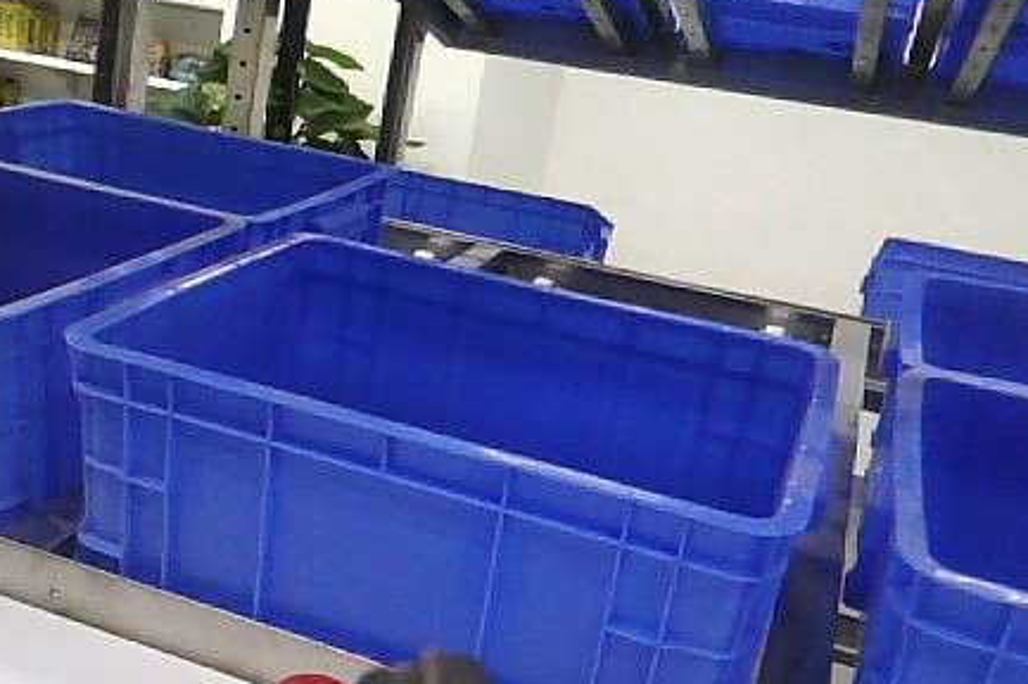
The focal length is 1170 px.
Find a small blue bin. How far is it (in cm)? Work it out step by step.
Location: (373, 452)
Endpoints: (76, 385), (783, 562)
Span in pixels = sqrt((783 - 76)**2 + (562 - 385)**2) = 729 px
True span ~ 40.3 cm
Depth = focal length * true span / span in pixels = 1170 * 40.3 / 729 = 64.7 cm
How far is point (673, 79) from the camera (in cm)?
236.5
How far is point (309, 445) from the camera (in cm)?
64.2
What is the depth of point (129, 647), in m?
0.711
